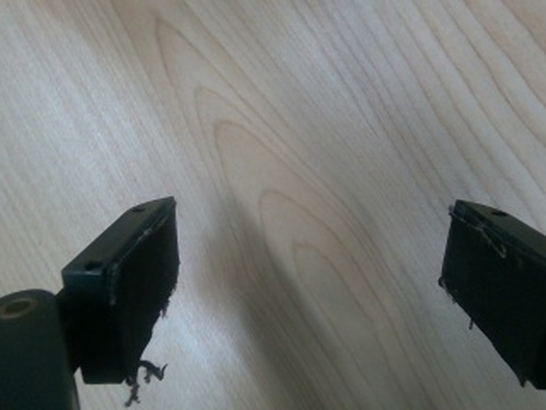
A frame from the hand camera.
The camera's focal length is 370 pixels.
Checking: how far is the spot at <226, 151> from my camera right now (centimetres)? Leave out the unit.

13.2

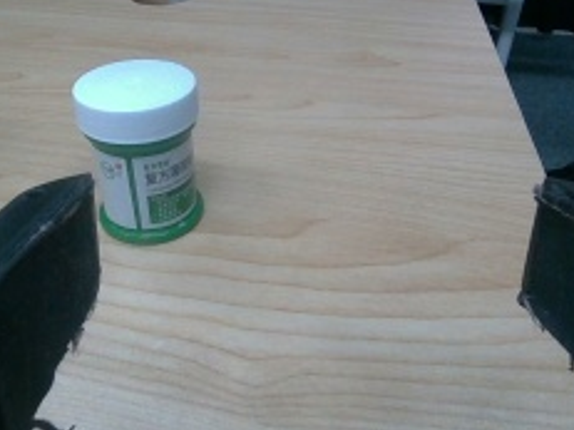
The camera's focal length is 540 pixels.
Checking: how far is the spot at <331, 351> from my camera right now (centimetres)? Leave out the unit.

16.0

